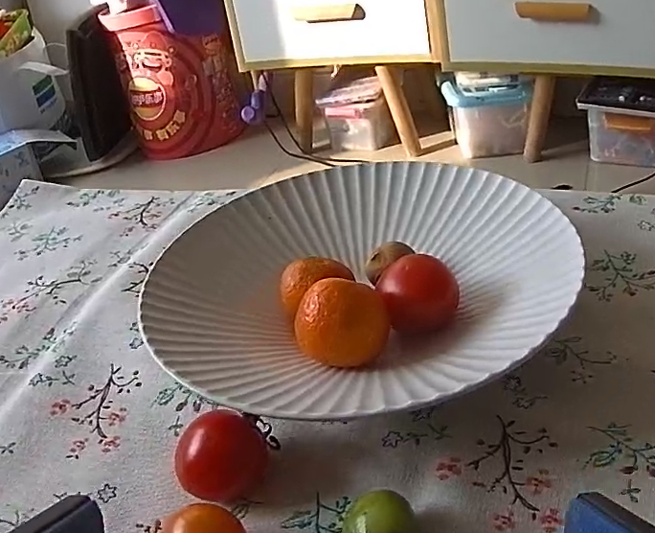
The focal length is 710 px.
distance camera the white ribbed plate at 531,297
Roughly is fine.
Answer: about 301 mm
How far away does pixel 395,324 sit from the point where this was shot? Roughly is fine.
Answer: about 317 mm
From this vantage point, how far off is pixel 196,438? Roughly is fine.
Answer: about 265 mm
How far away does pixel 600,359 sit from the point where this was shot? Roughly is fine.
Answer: about 300 mm
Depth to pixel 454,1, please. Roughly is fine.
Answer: about 1089 mm
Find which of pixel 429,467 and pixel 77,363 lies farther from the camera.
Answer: pixel 77,363
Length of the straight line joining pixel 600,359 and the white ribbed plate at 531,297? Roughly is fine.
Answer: about 43 mm
